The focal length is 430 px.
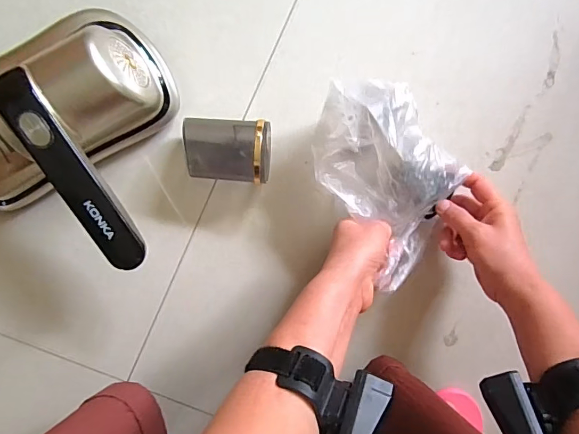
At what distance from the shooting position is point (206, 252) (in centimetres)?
49.5

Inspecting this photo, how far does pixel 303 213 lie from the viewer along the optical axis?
1.616 feet

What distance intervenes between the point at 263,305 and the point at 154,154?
0.21 m

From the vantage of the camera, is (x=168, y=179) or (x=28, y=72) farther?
(x=168, y=179)

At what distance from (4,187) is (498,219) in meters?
0.49

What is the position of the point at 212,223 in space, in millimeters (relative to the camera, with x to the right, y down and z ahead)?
(-86, 8, 493)

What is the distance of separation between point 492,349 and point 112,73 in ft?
1.66

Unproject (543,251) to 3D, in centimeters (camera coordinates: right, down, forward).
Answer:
(30.4, 4.1, 49.0)

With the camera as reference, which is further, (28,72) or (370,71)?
(370,71)

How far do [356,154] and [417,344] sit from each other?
0.798 feet

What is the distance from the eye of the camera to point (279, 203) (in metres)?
0.49

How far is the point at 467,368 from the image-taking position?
50.5 cm

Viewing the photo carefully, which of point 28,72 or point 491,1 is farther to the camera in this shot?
point 491,1

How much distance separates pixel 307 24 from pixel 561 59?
297 mm

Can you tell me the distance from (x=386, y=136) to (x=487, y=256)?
14.7 centimetres

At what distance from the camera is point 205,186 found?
1.591 feet

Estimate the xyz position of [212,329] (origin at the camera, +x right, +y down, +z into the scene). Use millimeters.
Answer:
(-87, 130, 495)

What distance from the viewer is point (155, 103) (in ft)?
1.45

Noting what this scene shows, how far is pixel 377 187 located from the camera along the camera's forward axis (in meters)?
0.43

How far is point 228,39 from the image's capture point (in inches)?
18.86

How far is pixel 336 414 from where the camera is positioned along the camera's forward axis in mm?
297
